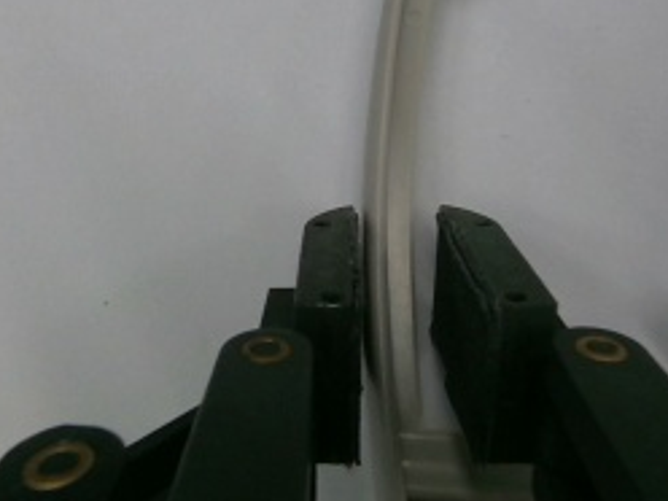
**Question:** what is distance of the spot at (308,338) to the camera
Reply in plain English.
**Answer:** Estimated at 3 inches.

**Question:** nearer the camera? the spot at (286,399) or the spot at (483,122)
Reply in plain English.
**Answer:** The spot at (286,399), I think.

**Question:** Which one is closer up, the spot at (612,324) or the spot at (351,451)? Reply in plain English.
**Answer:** Closer: the spot at (351,451)

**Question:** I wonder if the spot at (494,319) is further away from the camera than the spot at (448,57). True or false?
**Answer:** false

